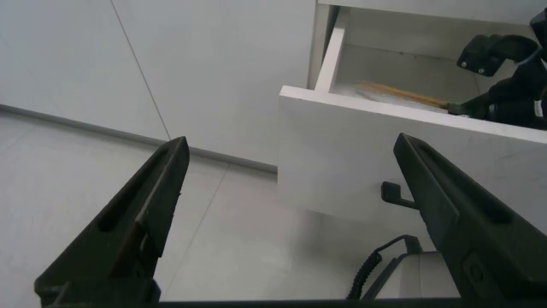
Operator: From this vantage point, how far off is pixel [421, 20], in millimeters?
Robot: It's 579 millimeters away.
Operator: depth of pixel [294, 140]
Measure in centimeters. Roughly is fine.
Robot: The depth is 33 centimeters.
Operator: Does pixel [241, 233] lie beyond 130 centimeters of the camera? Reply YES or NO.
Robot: NO.
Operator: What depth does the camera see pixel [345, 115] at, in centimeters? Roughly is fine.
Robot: It's roughly 28 centimeters from the lens.
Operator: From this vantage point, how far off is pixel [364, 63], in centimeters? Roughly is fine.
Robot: I'd estimate 62 centimeters.
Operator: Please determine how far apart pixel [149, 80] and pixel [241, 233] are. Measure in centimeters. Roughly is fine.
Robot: Estimated: 43 centimeters.
